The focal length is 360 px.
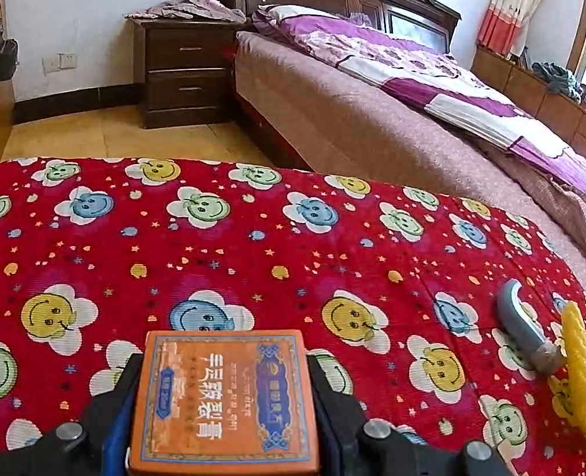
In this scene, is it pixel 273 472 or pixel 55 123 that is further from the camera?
pixel 55 123

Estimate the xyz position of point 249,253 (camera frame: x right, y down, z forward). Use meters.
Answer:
(-0.024, 0.008, 0.196)

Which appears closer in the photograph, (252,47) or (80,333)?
(80,333)

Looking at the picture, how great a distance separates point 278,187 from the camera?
25.2 centimetres

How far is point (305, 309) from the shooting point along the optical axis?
0.573 feet

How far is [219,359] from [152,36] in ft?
5.03

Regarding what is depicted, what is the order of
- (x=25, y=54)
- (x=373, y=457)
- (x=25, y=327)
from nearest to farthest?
1. (x=373, y=457)
2. (x=25, y=327)
3. (x=25, y=54)

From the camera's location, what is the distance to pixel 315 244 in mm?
215

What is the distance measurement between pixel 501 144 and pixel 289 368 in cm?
94.3

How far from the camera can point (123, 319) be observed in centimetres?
14.4

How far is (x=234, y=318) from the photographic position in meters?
0.16

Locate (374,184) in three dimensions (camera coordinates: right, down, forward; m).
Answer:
(0.069, -0.045, 0.291)

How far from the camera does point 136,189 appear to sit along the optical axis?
217 millimetres

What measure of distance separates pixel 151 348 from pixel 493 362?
18.9 centimetres

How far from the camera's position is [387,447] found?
67 mm

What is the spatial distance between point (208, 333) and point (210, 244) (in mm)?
100

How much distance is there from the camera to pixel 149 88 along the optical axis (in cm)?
136.3

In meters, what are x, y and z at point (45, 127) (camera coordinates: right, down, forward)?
(-1.164, -0.579, 1.360)

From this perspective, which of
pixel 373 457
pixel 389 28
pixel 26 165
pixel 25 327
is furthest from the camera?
pixel 389 28

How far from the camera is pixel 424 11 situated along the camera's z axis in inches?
83.86

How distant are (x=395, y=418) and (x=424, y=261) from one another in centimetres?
12.0

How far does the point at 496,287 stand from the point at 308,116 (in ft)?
3.23

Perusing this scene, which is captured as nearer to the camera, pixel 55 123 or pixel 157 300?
pixel 157 300
